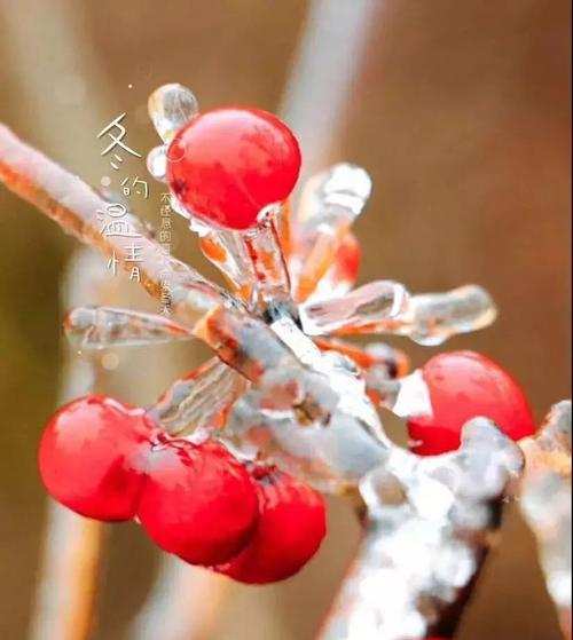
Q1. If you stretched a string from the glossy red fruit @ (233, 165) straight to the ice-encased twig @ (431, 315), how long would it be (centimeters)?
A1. Just about 2.0 centimeters.

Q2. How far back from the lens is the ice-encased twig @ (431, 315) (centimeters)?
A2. Maybe 9.8 centimeters.

